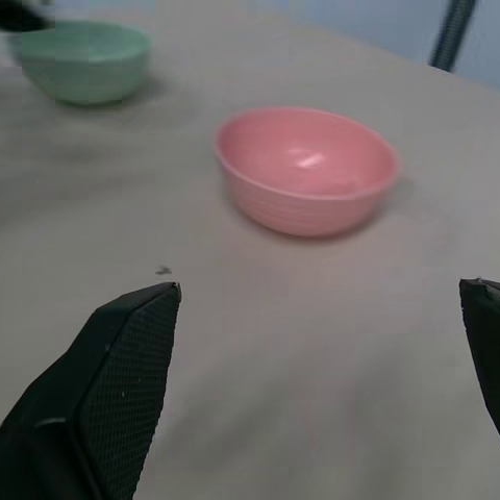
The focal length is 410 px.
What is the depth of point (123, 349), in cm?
7.0
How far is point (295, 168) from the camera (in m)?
0.341
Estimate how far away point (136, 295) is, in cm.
8.7
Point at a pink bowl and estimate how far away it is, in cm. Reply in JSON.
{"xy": [304, 168], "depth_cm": 34.3}
